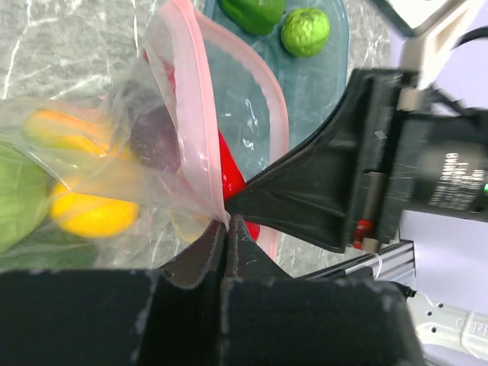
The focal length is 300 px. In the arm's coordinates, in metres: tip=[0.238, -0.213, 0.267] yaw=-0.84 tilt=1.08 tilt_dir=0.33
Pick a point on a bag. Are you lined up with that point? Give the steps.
Bag: at (123, 175)
Where the gripper would land if lowered vertically: (129, 211)
Offset right in the image: about -0.014 m
Offset up in the image: about 0.033 m
Image right, in the arm's axes = (cos(yaw), sin(yaw)) = (cos(-0.84), sin(-0.84)) = (0.667, -0.745)
Image up, in the arm's axes = (-sin(yaw), cos(yaw)) = (0.745, 0.667)
Move = offset right * image right + offset up * image up = -0.014 * (0.667, -0.745) + 0.033 * (0.745, 0.667) = (0.015, 0.032) m
New position = tip + move = (0.238, -0.213) + (0.015, 0.032) = (0.253, -0.181) m
Distance to move = sqrt(0.015^2 + 0.032^2) = 0.035 m
Lined up (within 0.02 m)? 0.035 >= 0.02, so no
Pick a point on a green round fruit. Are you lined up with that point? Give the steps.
Green round fruit: at (306, 30)
Where the gripper would land if lowered vertically: (129, 211)
Offset right in the image: about 0.249 m
Offset up in the image: about 0.276 m
Image right, in the arm's axes = (cos(yaw), sin(yaw)) = (cos(-0.84), sin(-0.84)) = (0.667, -0.745)
Image up, in the arm's axes = (-sin(yaw), cos(yaw)) = (0.745, 0.667)
Move = offset right * image right + offset up * image up = 0.249 * (0.667, -0.745) + 0.276 * (0.745, 0.667) = (0.372, -0.001) m
New position = tip + move = (0.238, -0.213) + (0.372, -0.001) = (0.610, -0.214) m
Distance to move = sqrt(0.372^2 + (-0.001)^2) = 0.372 m
Lined up (within 0.02 m)? 0.372 >= 0.02, so no
